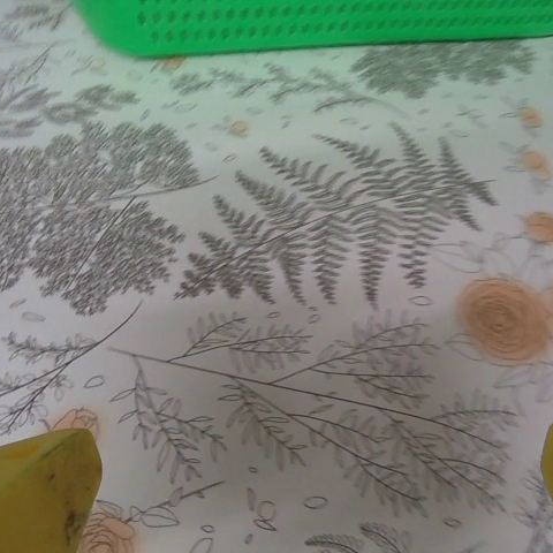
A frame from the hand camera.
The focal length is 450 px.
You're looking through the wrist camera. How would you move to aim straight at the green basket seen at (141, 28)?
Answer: left 9.0cm, up 9.0cm
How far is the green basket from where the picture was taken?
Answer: 22.8cm
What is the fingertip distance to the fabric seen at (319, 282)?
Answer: 10.5cm
